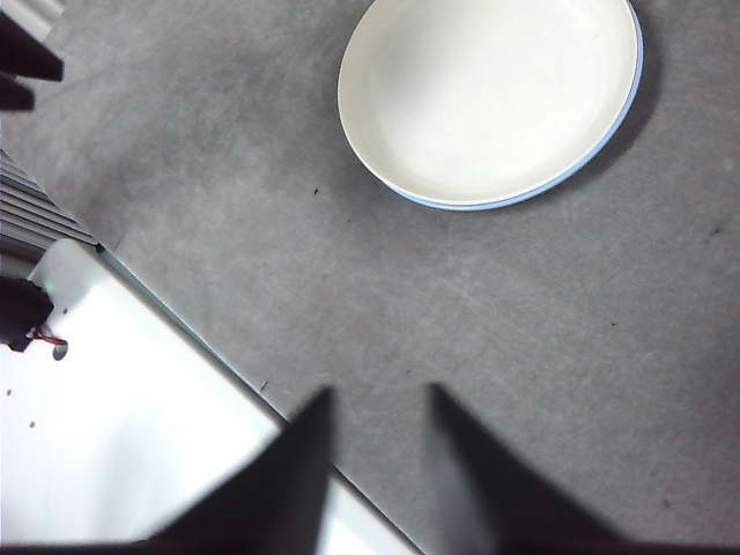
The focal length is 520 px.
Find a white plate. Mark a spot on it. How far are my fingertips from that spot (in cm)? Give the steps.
Where the fingertips would meet: at (383, 401), depth ~ 12.3 cm
White plate: at (486, 94), depth ~ 37.9 cm
Ahead = object depth - fingertip depth = 37.9 - 12.3 = 25.6 cm
Right of the fingertips ~ 7.7 cm
Down from the fingertips ~ -16.1 cm
Straight-line distance = sqrt(ahead**2 + right**2 + down**2) = sqrt(25.6**2 + 7.7**2 + (-16.1)**2) = 31.2 cm
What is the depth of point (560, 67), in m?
0.36
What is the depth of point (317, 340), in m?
0.38
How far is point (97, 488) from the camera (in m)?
0.42
